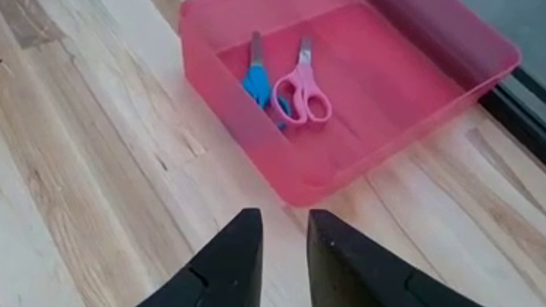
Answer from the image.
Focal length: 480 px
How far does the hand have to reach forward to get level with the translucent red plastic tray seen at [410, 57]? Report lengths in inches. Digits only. 16
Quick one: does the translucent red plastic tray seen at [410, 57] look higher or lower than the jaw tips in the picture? higher
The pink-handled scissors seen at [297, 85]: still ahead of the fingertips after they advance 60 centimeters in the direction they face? nope
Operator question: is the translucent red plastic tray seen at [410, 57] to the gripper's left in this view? nope
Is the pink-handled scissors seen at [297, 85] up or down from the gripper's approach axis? down
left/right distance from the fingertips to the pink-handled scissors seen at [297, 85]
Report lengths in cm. right by 4
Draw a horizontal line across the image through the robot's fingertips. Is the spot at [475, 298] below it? yep
